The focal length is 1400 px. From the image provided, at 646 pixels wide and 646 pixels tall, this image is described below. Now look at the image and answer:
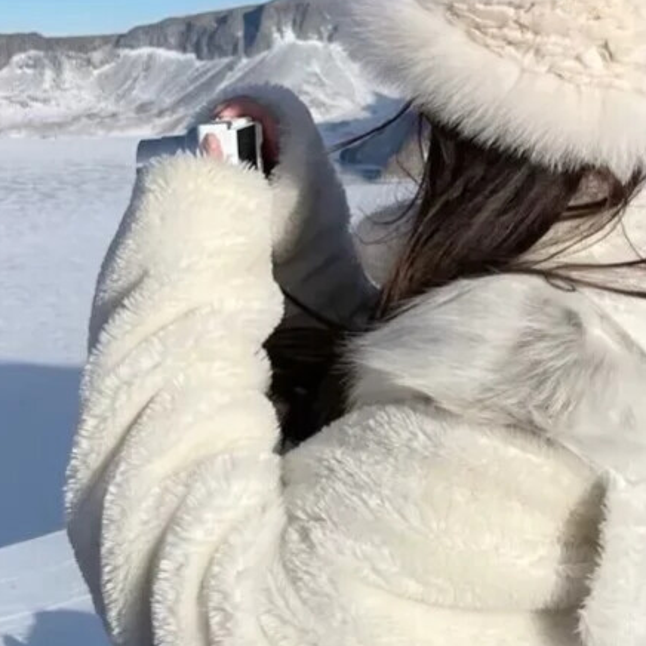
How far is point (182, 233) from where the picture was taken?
49.2 inches

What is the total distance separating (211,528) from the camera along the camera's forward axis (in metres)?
1.16

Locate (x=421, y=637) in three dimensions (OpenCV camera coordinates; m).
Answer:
(0.08, 0.26, 1.16)

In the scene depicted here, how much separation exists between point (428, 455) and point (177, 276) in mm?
281

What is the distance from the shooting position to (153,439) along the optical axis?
1196 millimetres

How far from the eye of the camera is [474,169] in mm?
1281

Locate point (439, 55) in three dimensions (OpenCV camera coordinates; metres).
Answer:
(0.10, -0.24, 1.22)

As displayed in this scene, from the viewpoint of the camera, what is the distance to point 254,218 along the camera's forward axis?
1280mm

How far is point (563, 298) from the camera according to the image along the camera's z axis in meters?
1.17

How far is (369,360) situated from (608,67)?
33cm

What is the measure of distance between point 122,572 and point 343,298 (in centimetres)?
48

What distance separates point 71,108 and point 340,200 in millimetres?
21285

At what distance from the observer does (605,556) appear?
113 centimetres

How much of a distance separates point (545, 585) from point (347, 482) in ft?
0.61

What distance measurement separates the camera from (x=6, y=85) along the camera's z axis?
2202 centimetres

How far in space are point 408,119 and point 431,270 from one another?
0.17 m

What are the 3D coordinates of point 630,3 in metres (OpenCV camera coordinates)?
(0.27, -0.28, 1.19)

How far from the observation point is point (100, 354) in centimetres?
123
